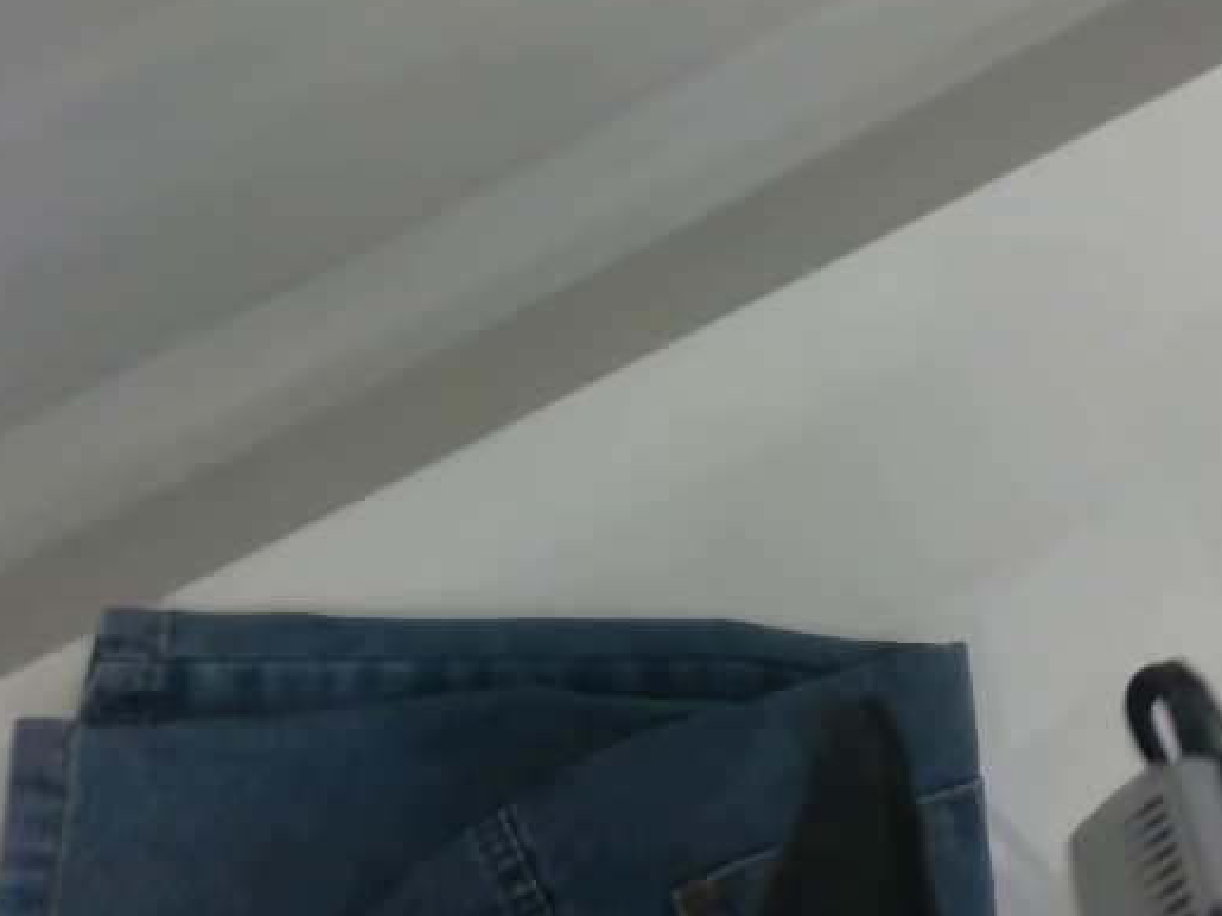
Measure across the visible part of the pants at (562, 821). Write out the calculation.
True span ~ 29.2 cm
Edges: (5, 821), (985, 821)
Apparent span = 985 - 5 = 980 px
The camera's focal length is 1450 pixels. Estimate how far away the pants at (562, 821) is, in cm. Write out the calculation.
Depth = focal length * true span / apparent span = 1450 * 29.2 / 980 = 43.2 cm
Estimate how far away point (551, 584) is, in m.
0.459
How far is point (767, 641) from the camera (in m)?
0.454
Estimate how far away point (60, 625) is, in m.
0.458
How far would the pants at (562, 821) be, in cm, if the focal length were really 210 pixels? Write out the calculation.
Depth = focal length * true span / apparent span = 210 * 29.2 / 980 = 6.3 cm
